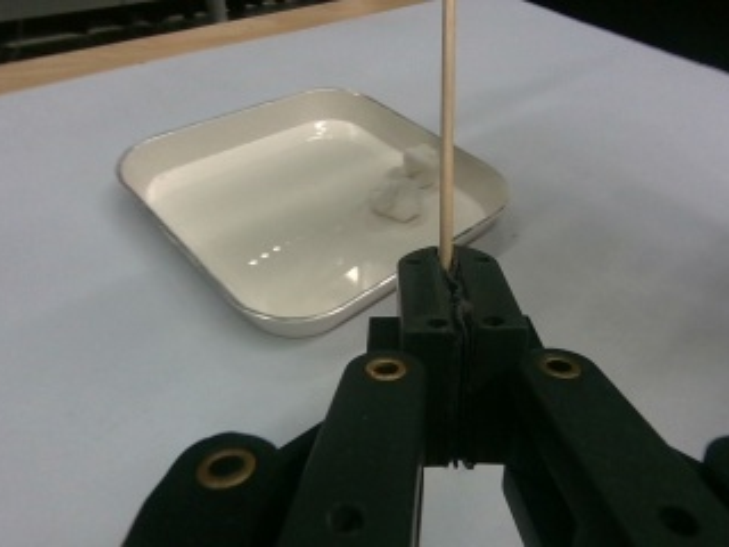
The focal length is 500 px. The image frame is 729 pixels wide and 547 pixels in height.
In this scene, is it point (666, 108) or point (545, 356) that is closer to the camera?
point (545, 356)

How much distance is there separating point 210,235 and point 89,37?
6.371ft

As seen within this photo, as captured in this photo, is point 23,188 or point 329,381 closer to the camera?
point 329,381

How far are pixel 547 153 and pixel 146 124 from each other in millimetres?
246

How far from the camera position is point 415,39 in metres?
0.42

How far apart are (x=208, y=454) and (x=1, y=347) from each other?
0.17 m

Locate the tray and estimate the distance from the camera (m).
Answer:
(197, 192), 0.257 m

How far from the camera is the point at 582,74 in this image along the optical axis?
39.5 cm

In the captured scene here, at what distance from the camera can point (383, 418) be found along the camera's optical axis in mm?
64

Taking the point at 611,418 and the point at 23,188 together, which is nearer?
the point at 611,418

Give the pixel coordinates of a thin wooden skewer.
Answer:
[447,126]

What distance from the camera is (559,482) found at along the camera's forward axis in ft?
0.20

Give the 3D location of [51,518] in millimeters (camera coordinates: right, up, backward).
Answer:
(-90, -71, -147)

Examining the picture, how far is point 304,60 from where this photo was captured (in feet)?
1.25

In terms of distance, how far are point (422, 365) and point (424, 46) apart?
0.40 metres

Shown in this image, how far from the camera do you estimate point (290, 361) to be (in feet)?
0.62

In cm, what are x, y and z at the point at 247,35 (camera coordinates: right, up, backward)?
(-10.6, 21.6, -45.4)

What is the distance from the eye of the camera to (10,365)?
7.21 inches

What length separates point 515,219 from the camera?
0.838 feet
